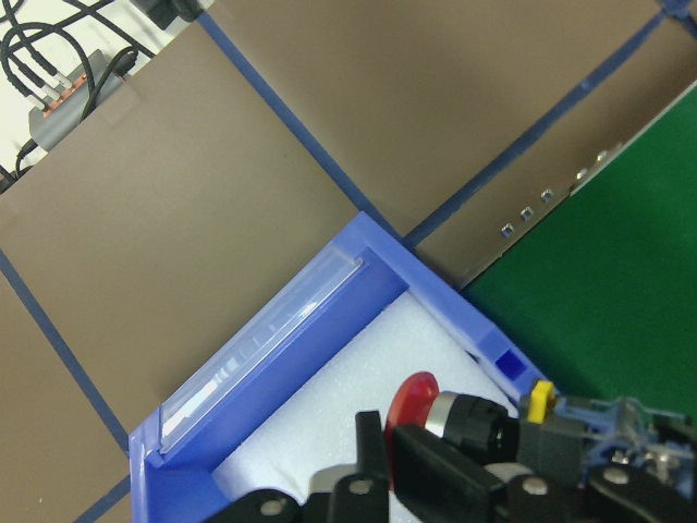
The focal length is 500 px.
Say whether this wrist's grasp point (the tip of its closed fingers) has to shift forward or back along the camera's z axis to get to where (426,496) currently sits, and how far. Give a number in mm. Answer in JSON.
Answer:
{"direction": "back", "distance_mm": 46}

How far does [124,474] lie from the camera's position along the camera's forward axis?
363mm

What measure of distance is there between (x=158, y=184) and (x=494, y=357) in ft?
0.961

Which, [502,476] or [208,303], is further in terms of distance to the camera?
[208,303]

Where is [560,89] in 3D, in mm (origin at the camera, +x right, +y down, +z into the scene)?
(146, -121, 352)

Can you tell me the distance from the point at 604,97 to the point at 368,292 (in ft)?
0.707

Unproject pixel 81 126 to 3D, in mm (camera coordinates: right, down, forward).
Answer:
(-216, -109, 402)

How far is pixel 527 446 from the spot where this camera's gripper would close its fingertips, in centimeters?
4.2

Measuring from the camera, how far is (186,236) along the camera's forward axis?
1.241 ft

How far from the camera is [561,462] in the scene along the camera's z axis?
0.136m

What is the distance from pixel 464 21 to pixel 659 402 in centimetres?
28.1

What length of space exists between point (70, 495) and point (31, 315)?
0.451 ft

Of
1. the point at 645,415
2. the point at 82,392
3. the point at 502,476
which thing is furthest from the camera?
the point at 82,392

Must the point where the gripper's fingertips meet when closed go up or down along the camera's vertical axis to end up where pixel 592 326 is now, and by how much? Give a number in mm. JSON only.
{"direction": "up", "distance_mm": 25}

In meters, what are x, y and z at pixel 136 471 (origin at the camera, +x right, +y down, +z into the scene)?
(-0.124, 0.120, 0.291)

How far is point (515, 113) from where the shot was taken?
1.164 ft

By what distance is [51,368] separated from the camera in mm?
381

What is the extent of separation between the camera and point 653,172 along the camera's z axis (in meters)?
0.267

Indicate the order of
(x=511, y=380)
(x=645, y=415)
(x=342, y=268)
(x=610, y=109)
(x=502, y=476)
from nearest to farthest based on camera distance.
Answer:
(x=502, y=476) → (x=645, y=415) → (x=511, y=380) → (x=342, y=268) → (x=610, y=109)

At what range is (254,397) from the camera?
304 mm

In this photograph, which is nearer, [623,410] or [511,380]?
[623,410]

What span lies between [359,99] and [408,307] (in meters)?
0.160

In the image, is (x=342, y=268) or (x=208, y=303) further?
(x=208, y=303)

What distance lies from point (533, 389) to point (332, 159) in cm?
25.4

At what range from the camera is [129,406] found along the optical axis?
0.368 meters

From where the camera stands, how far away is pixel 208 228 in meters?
0.377

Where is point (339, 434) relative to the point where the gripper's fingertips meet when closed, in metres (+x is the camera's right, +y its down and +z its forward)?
(-0.020, 0.050, 0.157)
